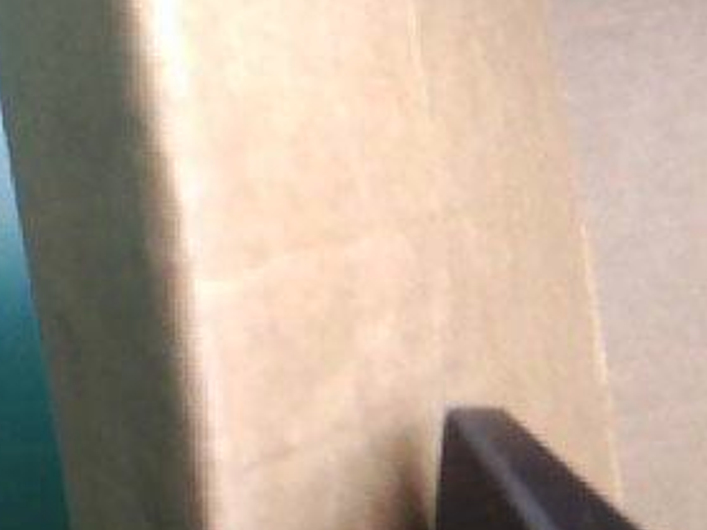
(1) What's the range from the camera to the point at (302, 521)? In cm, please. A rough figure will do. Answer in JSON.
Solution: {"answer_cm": 11}
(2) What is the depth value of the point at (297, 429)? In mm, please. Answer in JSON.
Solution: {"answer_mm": 114}
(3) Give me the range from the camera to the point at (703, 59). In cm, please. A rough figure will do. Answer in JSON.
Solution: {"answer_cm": 21}
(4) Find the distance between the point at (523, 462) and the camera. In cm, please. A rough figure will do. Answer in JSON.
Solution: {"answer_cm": 11}
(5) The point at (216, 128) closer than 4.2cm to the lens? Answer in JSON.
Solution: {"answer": false}
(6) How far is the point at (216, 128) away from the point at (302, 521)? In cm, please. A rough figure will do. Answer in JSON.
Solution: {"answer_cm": 4}
